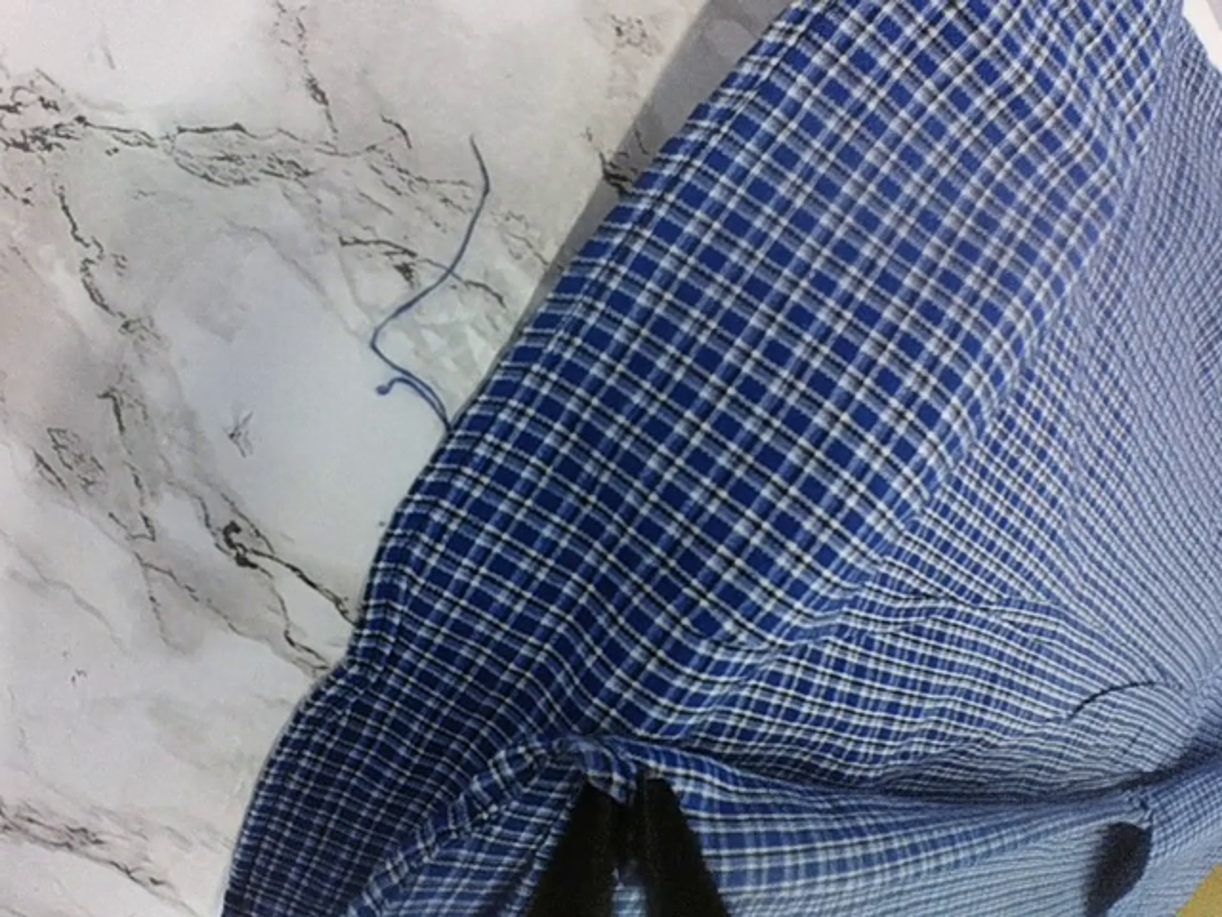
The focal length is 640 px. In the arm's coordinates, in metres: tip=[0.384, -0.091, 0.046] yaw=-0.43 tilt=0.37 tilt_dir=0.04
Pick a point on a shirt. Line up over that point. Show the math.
Shirt: at (816, 524)
Spot straight below the gripper: (610, 770)
Error right in the image ≈ 0.034 m
Error up in the image ≈ 0.040 m
Image right, in the arm's axes = (cos(yaw), sin(yaw)) = (cos(-0.43), sin(-0.43)) = (0.909, -0.417)
Image up, in the arm's axes = (-sin(yaw), cos(yaw)) = (0.417, 0.909)
Move = error right × image right + error up × image up = 0.034 × (0.909, -0.417) + 0.040 × (0.417, 0.909) = (0.048, 0.022) m
Target = tip + move = (0.384, -0.091) + (0.048, 0.022) = (0.432, -0.069) m
Length of the move = √(0.048² + 0.022²) = 0.053 m
Already lined up (within 0.02 m)? 0.053 ≥ 0.02, so no
